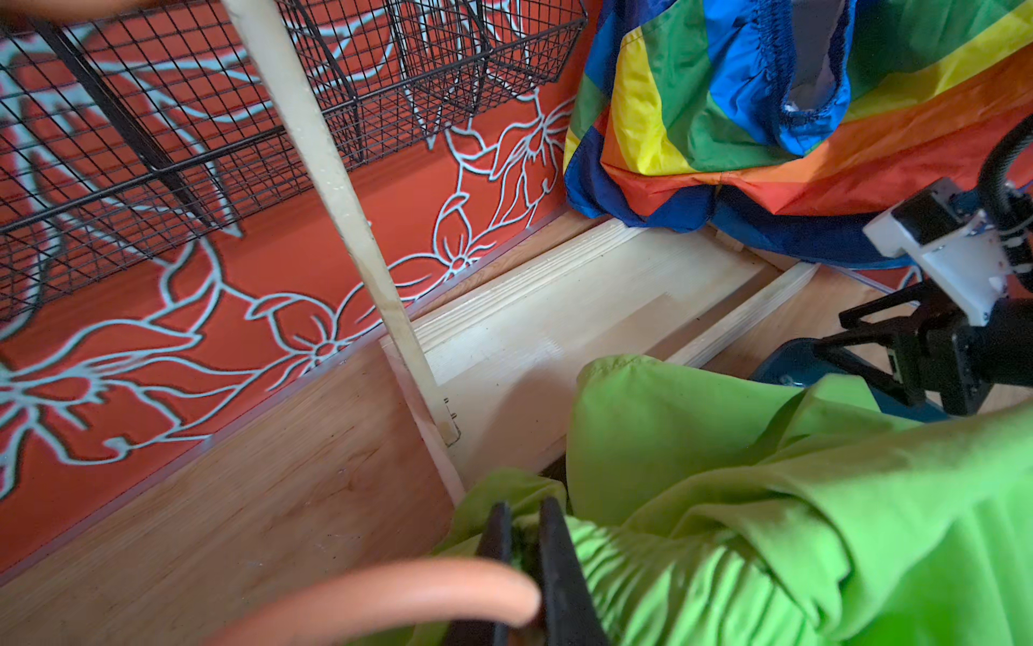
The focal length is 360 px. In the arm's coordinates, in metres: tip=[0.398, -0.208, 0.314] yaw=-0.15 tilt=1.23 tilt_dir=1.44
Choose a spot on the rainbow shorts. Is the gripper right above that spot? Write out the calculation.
Rainbow shorts: pixel (727, 112)
Spot straight below the gripper: (545, 629)
Gap right in the image ≈ 0.216 m
Gap up in the image ≈ 0.376 m
Image right, in the arm's axes = (cos(yaw), sin(yaw)) = (cos(-0.15), sin(-0.15)) = (0.989, -0.149)
Image up, in the arm's axes = (-sin(yaw), cos(yaw)) = (0.149, 0.989)
Move = gap right × image right + gap up × image up = 0.216 × (0.989, -0.149) + 0.376 × (0.149, 0.989) = (0.270, 0.340) m
Target = tip + move = (0.398, -0.208) + (0.270, 0.340) = (0.668, 0.132) m
Distance to move = √(0.270² + 0.340²) = 0.434 m
Lined up (within 0.02 m)? 0.434 ≥ 0.02, so no
